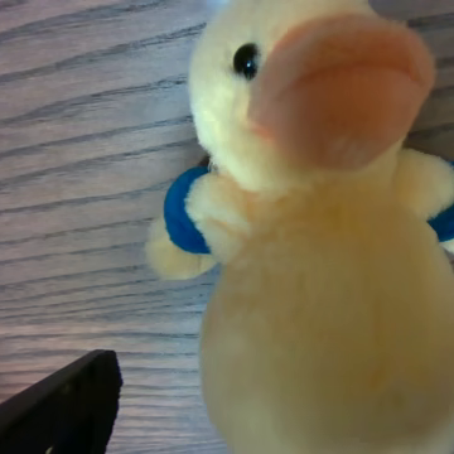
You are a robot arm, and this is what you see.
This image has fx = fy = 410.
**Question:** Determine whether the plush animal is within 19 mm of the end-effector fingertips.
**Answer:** no

